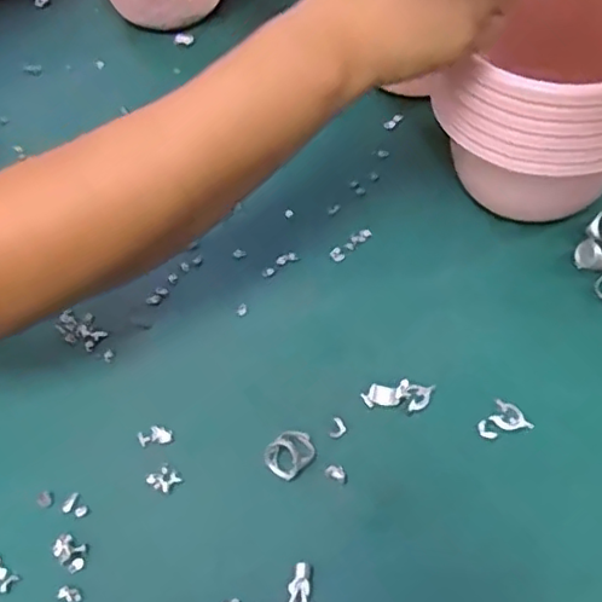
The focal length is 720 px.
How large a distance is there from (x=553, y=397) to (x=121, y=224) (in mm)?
274

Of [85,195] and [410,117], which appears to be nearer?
[85,195]

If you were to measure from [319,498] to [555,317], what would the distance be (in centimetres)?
19.5

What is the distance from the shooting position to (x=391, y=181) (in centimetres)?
55.9

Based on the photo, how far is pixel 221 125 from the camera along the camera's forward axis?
0.357 metres

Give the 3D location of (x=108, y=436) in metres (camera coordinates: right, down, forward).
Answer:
(-0.119, 0.084, 0.445)

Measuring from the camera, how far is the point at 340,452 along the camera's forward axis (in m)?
0.430

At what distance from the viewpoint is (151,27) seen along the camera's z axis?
0.676 m

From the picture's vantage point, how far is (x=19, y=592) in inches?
15.74

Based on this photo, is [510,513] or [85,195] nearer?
[85,195]

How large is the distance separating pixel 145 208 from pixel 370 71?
0.138 m

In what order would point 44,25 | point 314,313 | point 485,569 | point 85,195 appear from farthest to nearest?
point 44,25, point 314,313, point 485,569, point 85,195

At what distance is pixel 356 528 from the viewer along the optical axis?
40.5cm

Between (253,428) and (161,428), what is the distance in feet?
0.188

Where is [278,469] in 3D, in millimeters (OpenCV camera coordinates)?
(-13, 99, 425)

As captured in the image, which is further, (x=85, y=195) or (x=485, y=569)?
(x=485, y=569)

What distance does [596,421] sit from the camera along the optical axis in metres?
0.428

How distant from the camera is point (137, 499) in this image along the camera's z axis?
0.425m

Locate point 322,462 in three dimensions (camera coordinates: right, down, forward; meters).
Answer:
(0.013, 0.095, 0.426)

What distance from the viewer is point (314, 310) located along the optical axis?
0.490 meters

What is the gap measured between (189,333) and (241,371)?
50 mm

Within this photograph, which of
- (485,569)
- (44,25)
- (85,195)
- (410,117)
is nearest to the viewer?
(85,195)

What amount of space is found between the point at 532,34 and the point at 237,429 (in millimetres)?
333
